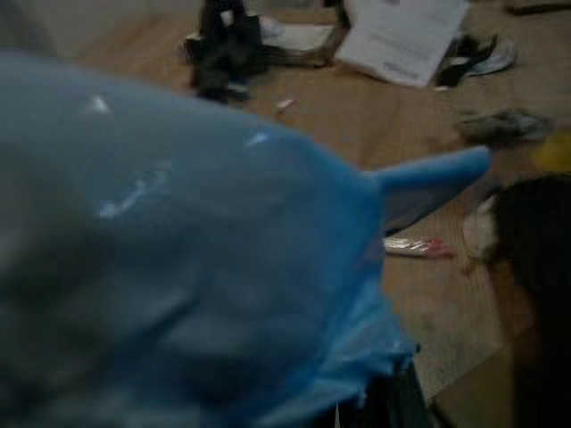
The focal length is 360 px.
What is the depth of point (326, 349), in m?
0.067
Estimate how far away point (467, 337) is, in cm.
18.1
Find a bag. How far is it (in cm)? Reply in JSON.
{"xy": [179, 267], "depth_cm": 5.8}
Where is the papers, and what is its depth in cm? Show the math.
Pixel: (406, 40)
Endpoints: (351, 26), (450, 46)
Size in pixels = √((450 − 351)² + (46 − 26)²) = 101 px
Real size ≈ 10.7 cm
Depth = focal length × real size ÷ size in pixels = 360 × 10.7 ÷ 101 = 38.1 cm
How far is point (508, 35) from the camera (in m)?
0.407
